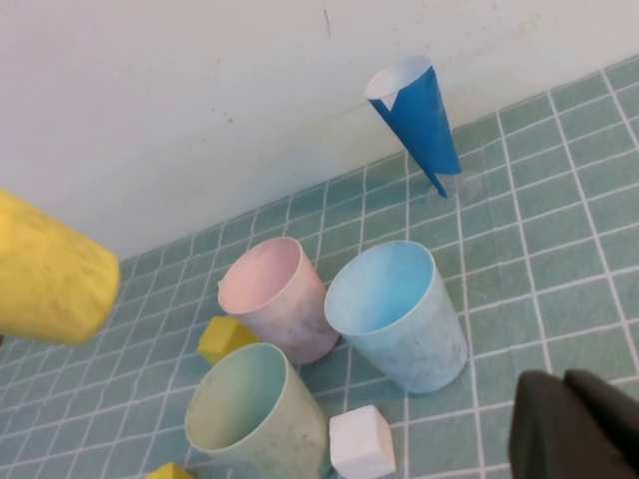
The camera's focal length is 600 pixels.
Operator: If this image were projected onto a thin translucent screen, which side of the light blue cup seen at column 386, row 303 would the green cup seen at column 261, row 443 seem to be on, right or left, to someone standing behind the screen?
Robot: Right
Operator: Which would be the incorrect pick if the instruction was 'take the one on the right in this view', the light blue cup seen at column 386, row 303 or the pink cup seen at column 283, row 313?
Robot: The pink cup
